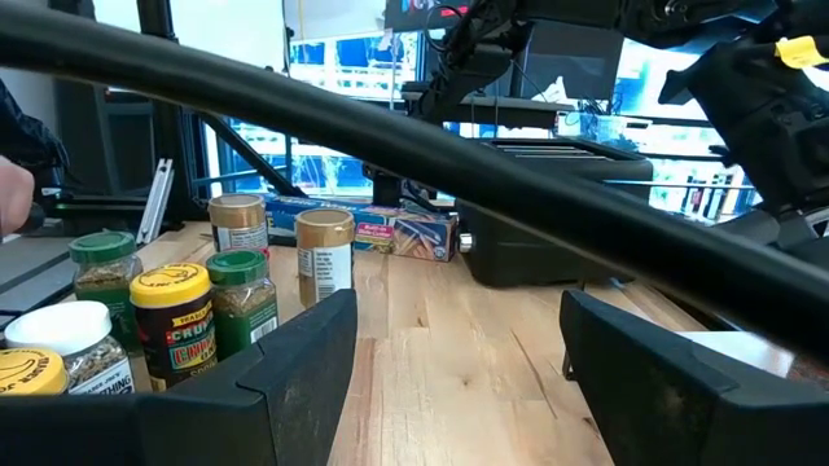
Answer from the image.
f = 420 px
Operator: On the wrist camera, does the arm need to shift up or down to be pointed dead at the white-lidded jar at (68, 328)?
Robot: down
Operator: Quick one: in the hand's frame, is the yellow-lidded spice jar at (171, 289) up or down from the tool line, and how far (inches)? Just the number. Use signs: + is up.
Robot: -2.9
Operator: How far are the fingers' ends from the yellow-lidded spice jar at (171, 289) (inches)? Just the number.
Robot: 9.5
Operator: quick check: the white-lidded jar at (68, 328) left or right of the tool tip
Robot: left
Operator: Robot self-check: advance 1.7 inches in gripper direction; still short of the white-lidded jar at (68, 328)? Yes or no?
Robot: yes
